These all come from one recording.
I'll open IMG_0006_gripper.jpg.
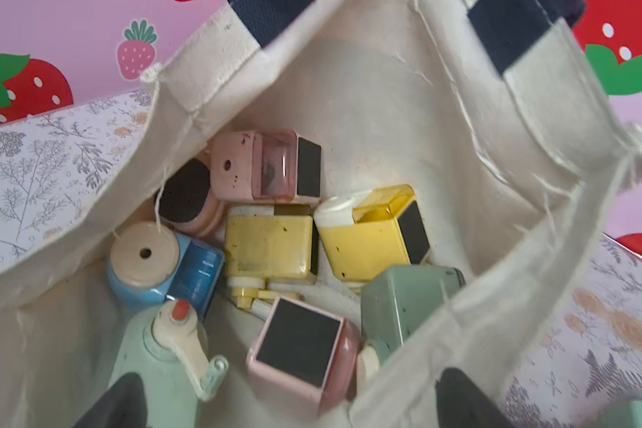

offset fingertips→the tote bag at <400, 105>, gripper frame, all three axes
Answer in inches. right 3.1 inches, up 0.2 inches and forward 8.2 inches
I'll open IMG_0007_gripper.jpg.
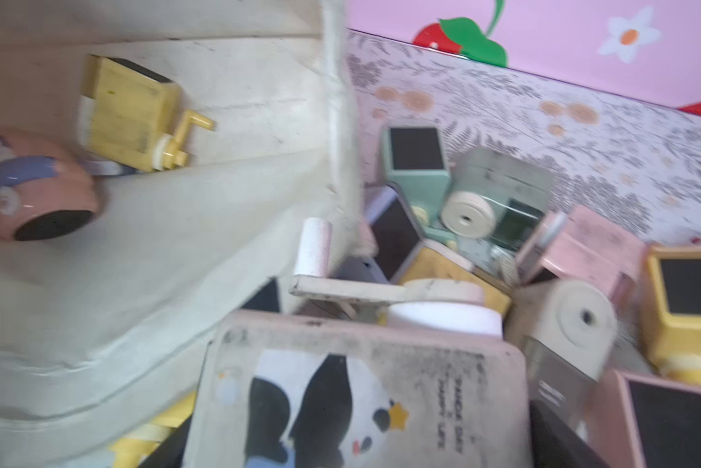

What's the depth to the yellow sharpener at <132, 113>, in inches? 11.6 inches
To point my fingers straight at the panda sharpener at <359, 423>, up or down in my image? up
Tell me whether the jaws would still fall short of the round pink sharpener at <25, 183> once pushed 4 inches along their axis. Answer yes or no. yes
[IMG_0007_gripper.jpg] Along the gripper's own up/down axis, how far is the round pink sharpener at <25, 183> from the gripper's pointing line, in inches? up 0.5 inches
